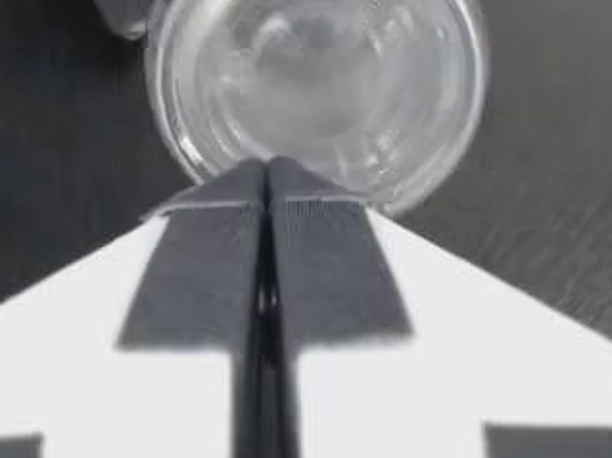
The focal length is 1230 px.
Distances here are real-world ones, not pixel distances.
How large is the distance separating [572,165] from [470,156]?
0.02m

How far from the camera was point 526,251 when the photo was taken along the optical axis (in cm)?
18.7

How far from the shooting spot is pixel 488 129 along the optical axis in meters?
0.19

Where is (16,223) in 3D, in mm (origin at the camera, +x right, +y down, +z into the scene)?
(-41, -1, 172)

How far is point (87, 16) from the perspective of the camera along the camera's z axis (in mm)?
182

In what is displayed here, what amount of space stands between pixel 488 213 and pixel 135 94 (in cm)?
5.6

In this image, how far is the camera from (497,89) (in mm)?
193

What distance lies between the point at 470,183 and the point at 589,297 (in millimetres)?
25

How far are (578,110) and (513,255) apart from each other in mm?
27

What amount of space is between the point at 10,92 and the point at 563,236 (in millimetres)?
86

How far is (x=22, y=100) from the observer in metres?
0.18

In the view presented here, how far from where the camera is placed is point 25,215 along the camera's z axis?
173mm

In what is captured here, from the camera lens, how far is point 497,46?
0.640 feet

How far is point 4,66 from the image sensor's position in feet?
0.58

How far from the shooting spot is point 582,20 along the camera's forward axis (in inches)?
7.85

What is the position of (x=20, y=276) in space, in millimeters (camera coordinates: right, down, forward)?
(-40, 7, 170)

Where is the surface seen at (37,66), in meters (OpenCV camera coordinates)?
(-0.039, -0.024, 0.178)
